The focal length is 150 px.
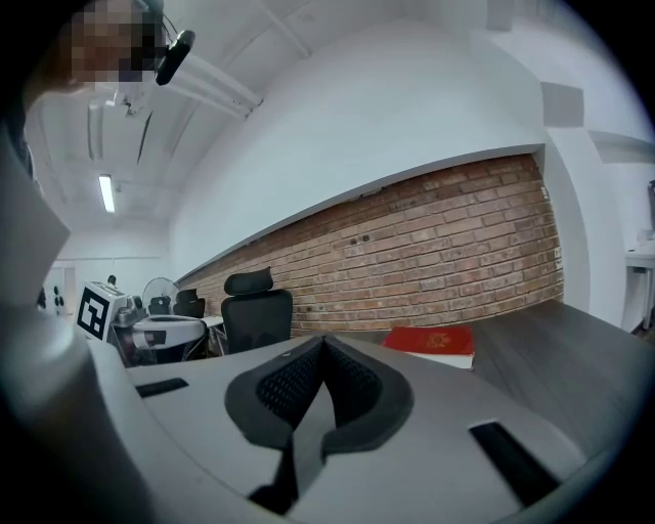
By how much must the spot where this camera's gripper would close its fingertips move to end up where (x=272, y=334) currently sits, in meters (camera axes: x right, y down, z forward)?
(-0.314, 0.391, 0.753)

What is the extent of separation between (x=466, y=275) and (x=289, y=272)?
1066mm

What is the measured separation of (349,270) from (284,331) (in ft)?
1.73

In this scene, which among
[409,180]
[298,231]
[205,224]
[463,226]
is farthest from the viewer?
[205,224]

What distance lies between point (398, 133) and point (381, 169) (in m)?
0.21

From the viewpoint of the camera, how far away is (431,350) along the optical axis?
349 millimetres

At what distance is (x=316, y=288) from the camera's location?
99.0 centimetres

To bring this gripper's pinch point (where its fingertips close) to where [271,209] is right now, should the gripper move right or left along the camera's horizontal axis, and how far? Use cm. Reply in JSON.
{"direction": "left", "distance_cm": 35.8}

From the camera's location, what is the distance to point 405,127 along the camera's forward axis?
55.4cm

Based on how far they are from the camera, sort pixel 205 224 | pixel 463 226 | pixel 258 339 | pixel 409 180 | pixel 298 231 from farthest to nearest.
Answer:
pixel 205 224 → pixel 298 231 → pixel 258 339 → pixel 409 180 → pixel 463 226

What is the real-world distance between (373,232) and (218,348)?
2610mm

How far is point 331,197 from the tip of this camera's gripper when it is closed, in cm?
76.5

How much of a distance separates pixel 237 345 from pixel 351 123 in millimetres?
1516

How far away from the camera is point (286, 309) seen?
88.8cm

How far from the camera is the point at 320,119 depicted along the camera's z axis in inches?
30.62

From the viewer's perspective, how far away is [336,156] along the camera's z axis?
74.1 cm

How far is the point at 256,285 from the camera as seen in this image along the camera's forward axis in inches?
36.40

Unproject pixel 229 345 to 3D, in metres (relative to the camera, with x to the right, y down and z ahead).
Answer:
(-0.649, 0.572, 0.874)

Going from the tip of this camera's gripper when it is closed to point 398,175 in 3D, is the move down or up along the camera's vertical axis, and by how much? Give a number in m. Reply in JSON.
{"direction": "up", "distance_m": 0.450}

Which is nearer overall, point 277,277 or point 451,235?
point 451,235

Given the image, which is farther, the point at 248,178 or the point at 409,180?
the point at 248,178

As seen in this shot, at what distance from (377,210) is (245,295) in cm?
98.6

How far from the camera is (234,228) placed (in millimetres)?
1227

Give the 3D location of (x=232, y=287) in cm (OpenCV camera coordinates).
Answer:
(-62.1, 17.5, 93.9)

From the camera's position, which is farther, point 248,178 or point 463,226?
point 248,178

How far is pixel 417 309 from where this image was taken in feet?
2.30

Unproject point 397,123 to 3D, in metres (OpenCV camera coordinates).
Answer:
(0.352, -0.676, 0.570)
